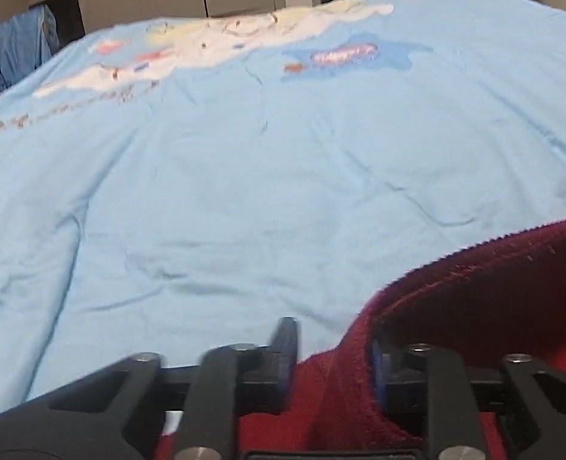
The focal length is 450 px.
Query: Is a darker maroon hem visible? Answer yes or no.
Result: Yes.
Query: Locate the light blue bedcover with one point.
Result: (206, 167)
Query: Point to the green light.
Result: Green light not found.
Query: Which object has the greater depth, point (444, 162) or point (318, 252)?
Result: Point (444, 162).
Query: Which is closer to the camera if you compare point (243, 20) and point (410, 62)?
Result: Point (410, 62).
